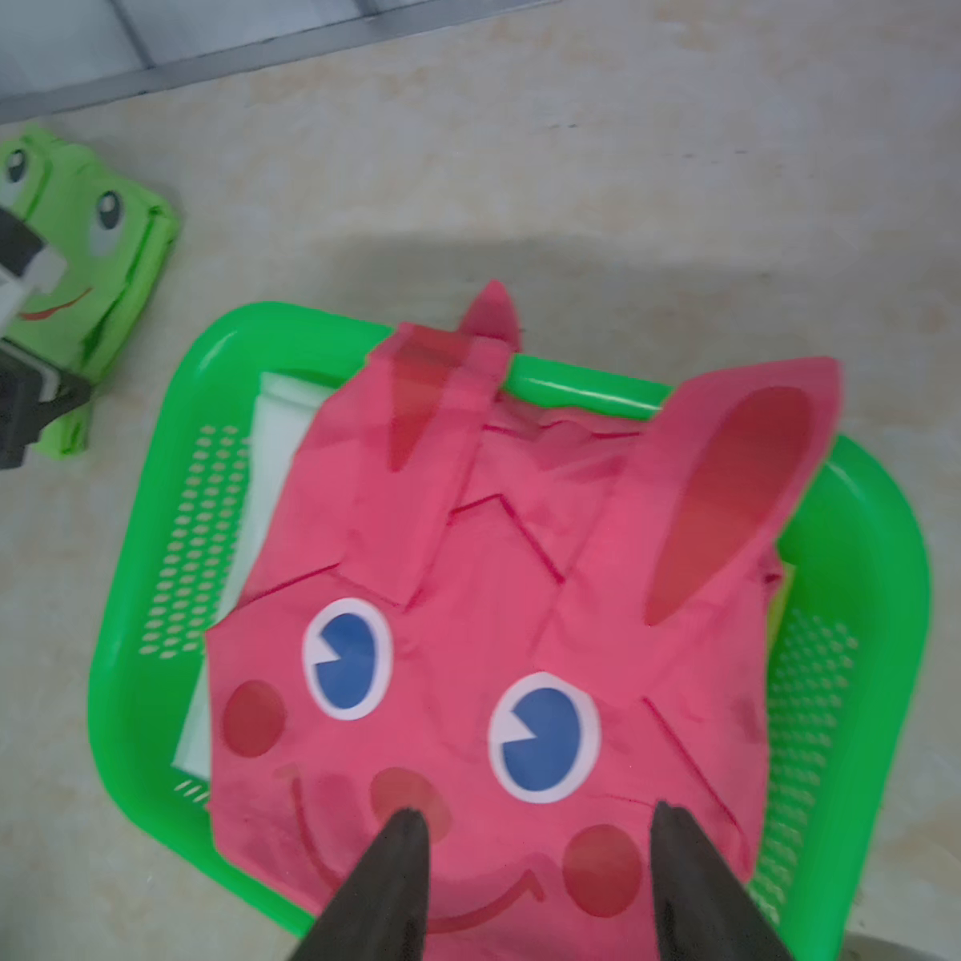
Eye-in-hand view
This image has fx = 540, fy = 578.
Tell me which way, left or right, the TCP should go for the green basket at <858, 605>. right
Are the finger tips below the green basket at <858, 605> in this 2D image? yes
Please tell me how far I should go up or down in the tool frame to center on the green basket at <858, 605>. down 3.4 centimetres
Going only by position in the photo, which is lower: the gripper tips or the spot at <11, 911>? the spot at <11, 911>
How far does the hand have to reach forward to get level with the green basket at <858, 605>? about 10.4 centimetres
